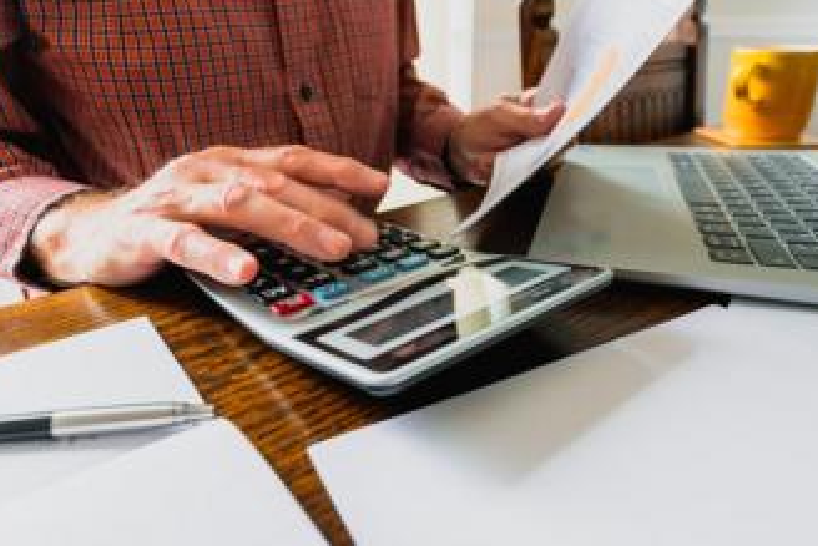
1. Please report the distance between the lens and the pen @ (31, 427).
approx. 23.6 cm
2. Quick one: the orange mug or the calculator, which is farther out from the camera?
the orange mug
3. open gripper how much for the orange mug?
approx. 9.6 cm
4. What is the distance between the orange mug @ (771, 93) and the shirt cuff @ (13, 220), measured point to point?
approx. 65.0 cm
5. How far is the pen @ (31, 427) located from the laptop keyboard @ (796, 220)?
approx. 37.4 cm
